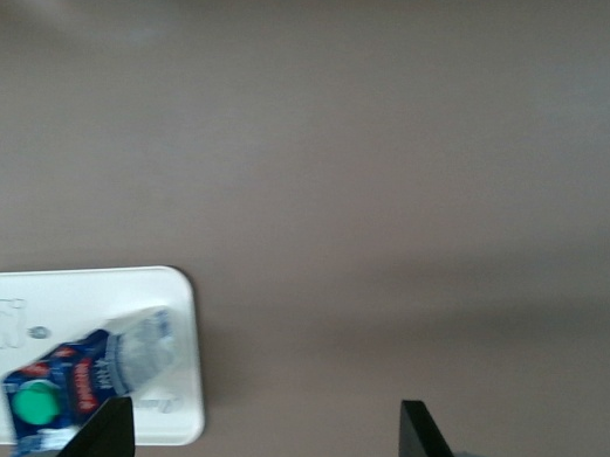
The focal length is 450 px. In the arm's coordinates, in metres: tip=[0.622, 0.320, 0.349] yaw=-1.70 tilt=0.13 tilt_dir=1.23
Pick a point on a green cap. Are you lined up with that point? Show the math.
Green cap: at (34, 403)
Spot straight below the gripper: (327, 272)
Error right in the image ≈ -0.216 m
Error up in the image ≈ -0.076 m
Image right, in the arm's axes = (cos(yaw), sin(yaw)) = (cos(-1.70), sin(-1.70)) = (-0.129, -0.992)
Image up, in the arm's axes = (-sin(yaw), cos(yaw)) = (0.992, -0.129)
Move = error right · image right + error up · image up = -0.216 · (-0.129, -0.992) + (-0.076) · (0.992, -0.129) = (-0.048, 0.224) m
New position = tip + move = (0.622, 0.320) + (-0.048, 0.224) = (0.574, 0.544) m
Distance to move = √((-0.048)² + 0.224²) = 0.229 m
Lined up (within 0.02 m)? 0.229 ≥ 0.02, so no
